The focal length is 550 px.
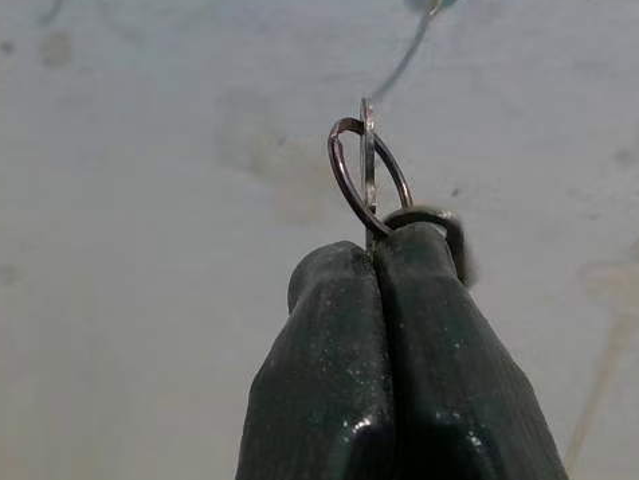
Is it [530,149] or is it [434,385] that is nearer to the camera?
[434,385]

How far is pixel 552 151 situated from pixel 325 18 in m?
0.16

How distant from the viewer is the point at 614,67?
30.6cm

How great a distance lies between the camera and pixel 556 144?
32.7cm

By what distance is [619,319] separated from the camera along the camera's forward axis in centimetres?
35.4

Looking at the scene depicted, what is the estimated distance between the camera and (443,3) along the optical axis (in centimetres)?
31.7

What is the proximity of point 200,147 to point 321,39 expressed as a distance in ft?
0.37

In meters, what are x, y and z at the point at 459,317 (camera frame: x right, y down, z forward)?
(0.018, 0.010, 0.068)

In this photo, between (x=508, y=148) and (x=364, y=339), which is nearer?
(x=364, y=339)

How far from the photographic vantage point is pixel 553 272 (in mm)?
353

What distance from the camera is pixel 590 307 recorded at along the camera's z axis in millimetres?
355

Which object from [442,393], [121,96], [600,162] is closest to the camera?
[442,393]

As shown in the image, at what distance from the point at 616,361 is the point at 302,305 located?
36.3cm

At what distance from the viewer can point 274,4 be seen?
13.43 inches

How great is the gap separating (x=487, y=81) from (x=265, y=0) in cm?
15.0

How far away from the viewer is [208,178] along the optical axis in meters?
0.39

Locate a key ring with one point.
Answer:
[367, 172]

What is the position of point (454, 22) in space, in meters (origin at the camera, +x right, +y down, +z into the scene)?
(0.081, -0.130, 0.319)
